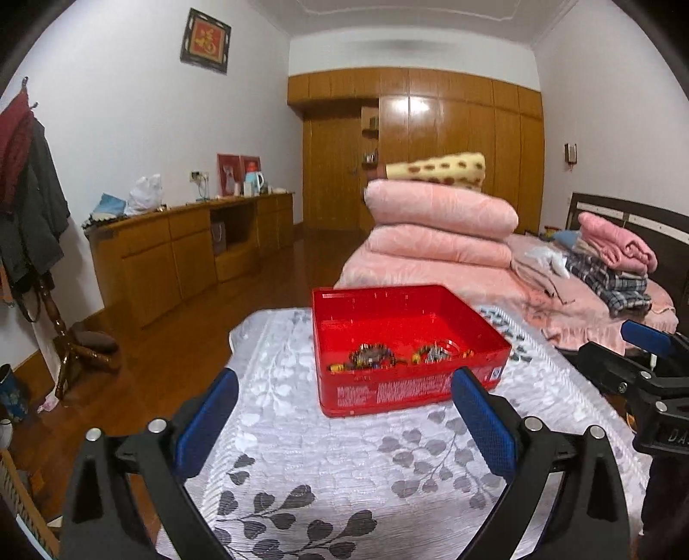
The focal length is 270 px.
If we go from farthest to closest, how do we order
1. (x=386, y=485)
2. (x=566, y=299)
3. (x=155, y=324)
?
(x=155, y=324)
(x=566, y=299)
(x=386, y=485)

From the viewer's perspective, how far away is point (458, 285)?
0.85 metres

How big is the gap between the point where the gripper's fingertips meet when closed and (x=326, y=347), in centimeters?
28.8

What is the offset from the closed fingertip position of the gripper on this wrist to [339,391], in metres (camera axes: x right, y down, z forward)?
(-0.005, 0.066, 0.130)

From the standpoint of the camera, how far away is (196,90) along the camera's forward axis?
4.975 feet

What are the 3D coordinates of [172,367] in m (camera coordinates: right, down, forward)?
(-0.801, 0.346, 1.010)

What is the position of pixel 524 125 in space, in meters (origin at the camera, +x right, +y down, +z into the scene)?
(2.360, -2.202, 2.341)

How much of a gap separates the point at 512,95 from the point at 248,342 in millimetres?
4023

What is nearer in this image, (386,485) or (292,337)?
(386,485)

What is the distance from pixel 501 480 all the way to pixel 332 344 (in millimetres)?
318

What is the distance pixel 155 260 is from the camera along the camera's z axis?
4.021 ft

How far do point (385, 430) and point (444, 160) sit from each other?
3.472ft

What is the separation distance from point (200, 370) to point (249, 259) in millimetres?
1252

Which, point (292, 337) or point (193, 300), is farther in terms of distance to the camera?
point (193, 300)

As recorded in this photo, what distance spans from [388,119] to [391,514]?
11.867 feet

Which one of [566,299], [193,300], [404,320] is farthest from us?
[193,300]

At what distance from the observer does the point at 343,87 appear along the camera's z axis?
2756 mm

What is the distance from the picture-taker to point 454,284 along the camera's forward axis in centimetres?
85.4

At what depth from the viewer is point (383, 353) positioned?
364 mm

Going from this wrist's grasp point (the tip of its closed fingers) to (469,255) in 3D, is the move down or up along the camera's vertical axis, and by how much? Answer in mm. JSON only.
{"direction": "up", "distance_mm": 187}

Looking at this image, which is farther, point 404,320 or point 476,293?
point 476,293

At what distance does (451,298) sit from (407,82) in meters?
3.49

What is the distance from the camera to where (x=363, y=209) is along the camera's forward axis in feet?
12.26

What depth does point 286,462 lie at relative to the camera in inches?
8.51

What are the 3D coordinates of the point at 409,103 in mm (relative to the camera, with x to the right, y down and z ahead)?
(824, -2415, 2666)

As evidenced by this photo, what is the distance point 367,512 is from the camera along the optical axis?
168mm

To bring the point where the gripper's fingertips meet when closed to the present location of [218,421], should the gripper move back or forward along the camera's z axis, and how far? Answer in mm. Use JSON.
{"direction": "back", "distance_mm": 47}
